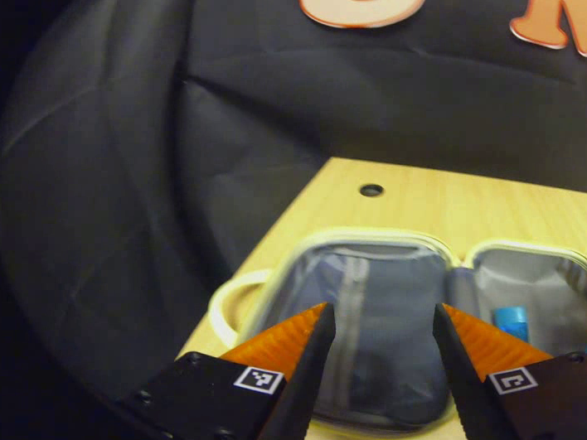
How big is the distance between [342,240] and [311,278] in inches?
3.10

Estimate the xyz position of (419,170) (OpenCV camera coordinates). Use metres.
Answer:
(0.343, -0.155, 0.654)

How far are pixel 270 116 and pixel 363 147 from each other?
0.28 m

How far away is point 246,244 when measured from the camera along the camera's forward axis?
0.98 m

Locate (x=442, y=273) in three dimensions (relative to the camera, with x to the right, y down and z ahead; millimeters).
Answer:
(195, 88, 312)

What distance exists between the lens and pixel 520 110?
36.4 cm

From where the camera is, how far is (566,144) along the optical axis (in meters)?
0.35

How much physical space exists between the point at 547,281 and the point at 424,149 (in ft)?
1.50

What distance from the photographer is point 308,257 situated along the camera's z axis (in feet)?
1.30

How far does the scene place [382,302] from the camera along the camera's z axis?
31.6 centimetres

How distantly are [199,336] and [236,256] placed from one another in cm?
67.7

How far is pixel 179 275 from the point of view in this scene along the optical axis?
847 millimetres

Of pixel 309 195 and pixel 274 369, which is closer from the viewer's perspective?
pixel 274 369

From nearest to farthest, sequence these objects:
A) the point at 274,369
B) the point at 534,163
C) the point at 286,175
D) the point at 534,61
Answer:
the point at 274,369
the point at 534,61
the point at 534,163
the point at 286,175

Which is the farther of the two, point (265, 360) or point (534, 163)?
point (534, 163)

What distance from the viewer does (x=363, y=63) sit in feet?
1.54

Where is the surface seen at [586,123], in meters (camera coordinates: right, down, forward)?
(0.632, -0.244, 0.274)

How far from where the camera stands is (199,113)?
70.4 centimetres

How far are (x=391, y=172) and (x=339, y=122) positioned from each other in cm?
21.1

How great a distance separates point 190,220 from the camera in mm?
857

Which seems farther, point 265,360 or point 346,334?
point 346,334

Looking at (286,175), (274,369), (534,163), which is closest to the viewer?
(274,369)

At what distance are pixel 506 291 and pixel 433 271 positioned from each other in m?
0.13
